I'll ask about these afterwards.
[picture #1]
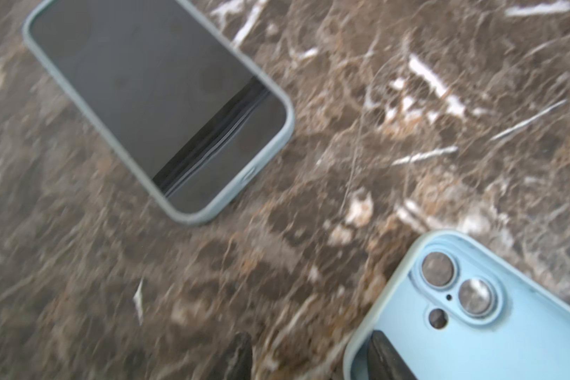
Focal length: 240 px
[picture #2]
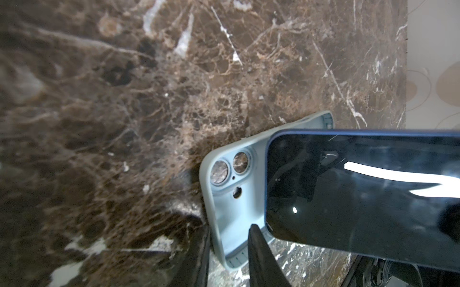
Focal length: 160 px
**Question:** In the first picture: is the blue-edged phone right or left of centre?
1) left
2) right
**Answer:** 1

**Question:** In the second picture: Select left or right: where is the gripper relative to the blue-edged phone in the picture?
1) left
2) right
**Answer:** 1

